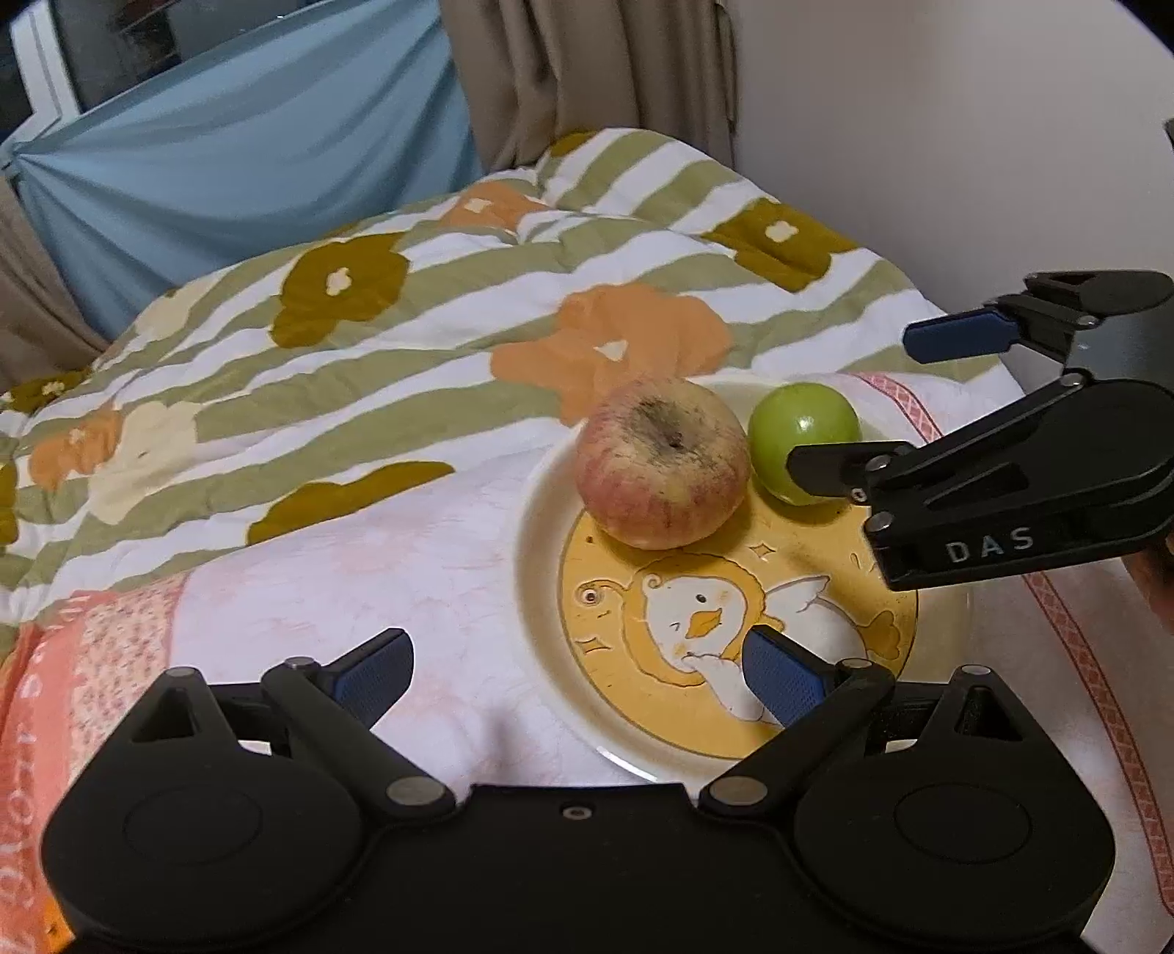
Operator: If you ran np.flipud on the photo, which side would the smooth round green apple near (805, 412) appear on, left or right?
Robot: Right
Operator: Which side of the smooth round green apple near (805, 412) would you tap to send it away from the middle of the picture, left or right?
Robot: Left
